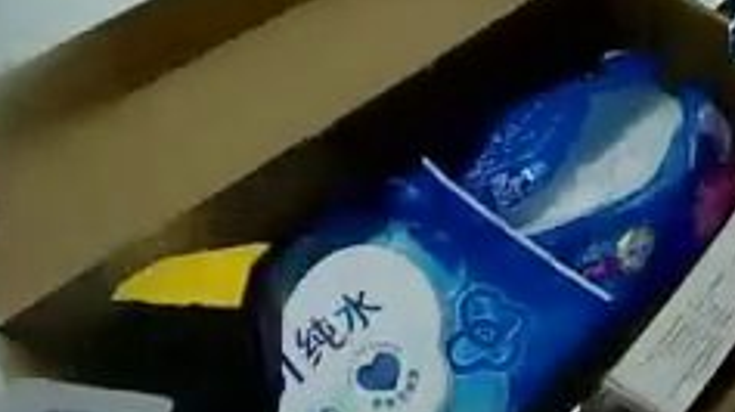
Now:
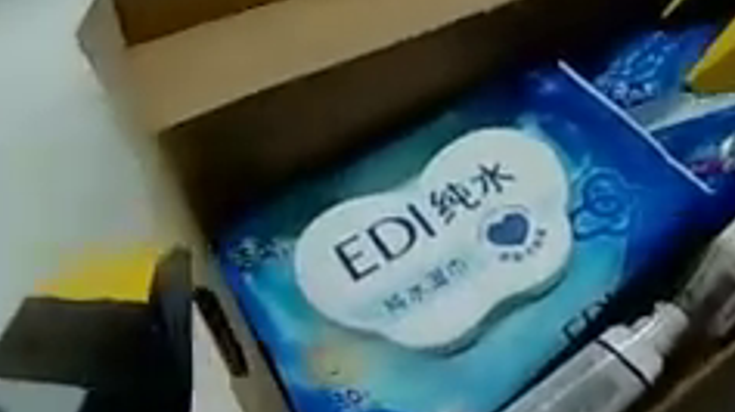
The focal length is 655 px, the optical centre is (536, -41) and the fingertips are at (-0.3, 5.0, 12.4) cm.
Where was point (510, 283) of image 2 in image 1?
out of view
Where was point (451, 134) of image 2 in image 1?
[309, 260]
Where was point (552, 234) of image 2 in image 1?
[425, 375]
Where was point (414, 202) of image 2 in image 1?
[279, 343]
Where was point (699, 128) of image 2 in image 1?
[589, 225]
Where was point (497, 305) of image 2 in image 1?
out of view
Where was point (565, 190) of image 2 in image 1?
[439, 317]
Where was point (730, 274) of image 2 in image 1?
[626, 409]
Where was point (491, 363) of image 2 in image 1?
out of view
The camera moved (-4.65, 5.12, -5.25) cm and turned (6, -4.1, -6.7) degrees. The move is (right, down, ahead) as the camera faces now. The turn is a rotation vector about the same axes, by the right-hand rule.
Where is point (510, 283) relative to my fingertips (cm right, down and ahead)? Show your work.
Match in image 1: out of view, so can't triangulate
Depth by eye ≈ 20.7 cm
Right of the camera ≈ -0.9 cm
Down from the camera ≈ 11.2 cm
Offset = (right, down, depth) − fingertips = (-0.9, 11.2, 20.7) − (-0.3, 5.0, 12.4) = (-0.6, 6.2, 8.3) cm
Between the fingers? no
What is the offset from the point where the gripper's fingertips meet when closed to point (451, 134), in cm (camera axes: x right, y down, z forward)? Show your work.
Match in image 1: (309, 260)
Lens distortion: too large to triangulate
Depth by eye ≈ 26.0 cm
Right of the camera ≈ -3.5 cm
Down from the camera ≈ 7.2 cm
Offset = (right, down, depth) − fingertips = (-3.5, 7.2, 26.0) − (-0.3, 5.0, 12.4) = (-3.2, 2.2, 13.6) cm
Between the fingers? no
